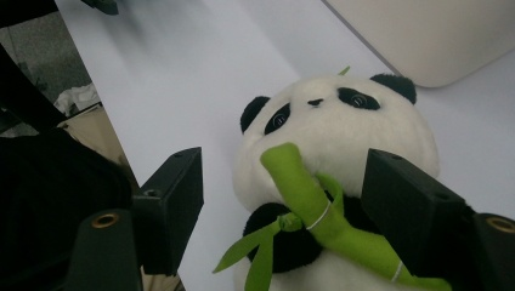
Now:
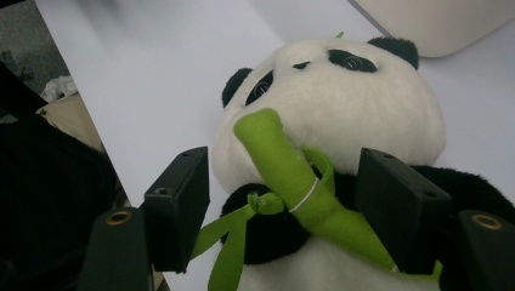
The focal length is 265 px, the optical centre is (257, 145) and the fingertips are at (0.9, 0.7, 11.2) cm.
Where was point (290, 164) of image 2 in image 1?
[308, 190]
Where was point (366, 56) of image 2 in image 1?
[370, 94]
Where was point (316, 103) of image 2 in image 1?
[328, 138]
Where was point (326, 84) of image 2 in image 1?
[336, 121]
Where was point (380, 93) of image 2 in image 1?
[382, 129]
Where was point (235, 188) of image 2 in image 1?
[256, 206]
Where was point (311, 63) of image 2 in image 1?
[324, 101]
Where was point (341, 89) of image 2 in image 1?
[350, 125]
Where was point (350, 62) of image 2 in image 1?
[357, 100]
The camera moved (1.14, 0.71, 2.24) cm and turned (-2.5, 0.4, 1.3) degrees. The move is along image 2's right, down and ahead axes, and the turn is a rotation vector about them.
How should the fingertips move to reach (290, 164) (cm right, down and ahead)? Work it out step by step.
Match in image 1: (308, 190)
Lens distortion: small
Corrected for the turn = (308, 190) rotated by (2.5, -0.4, -1.3) degrees = (307, 177)
Disparity in x = 307 - 290 = 17 px
Pixels from centre = 307 - 257 = 50 px
Depth = (focal length * move right - pixels from centre * move ahead) / disparity = (265 * 1.14 - 50 * 2.24) / 17 = (302.1 - 112) / 17 = 190.1 / 17 = 11.2 cm
Right of the camera = (x - centre x) * depth / focal length = (290 - 257) * 11.2 / 265 = 1.4 cm
Down from the camera = (y - centre y) * depth / focal length = (164 - 145) * 11.2 / 265 = 0.8 cm
Offset = (right, down, depth) - fingertips = (1.4, 0.8, 11.2) - (0.9, 0.7, 11.2) = (0.5, 0.1, 0.0) cm
Between the fingers? yes
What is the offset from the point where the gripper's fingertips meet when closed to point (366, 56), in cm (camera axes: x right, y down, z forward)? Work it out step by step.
Match in image 1: (370, 94)
Lens distortion: small
Corrected for the turn = (370, 94) rotated by (2.5, -0.4, -1.3) degrees = (368, 80)
Disparity in y = 80 - 56 = 24 px
Pixels from centre = 80 - 145 = -65 px
Depth = (focal length * move down - pixels from centre * move ahead) / disparity = (265 * 0.71 - (-65) * 2.24) / 24 = (188.15 - (-145.6)) / 24 = 333.75 / 24 = 13.9 cm
Right of the camera = (x - centre x) * depth / focal length = (366 - 257) * 13.9 / 265 = 5.7 cm
Down from the camera = (y - centre y) * depth / focal length = (56 - 145) * 13.9 / 265 = -4.7 cm
Offset = (right, down, depth) - fingertips = (5.7, -4.7, 13.9) - (0.9, 0.7, 11.2) = (4.8, -5.4, 2.7) cm
Between the fingers? no
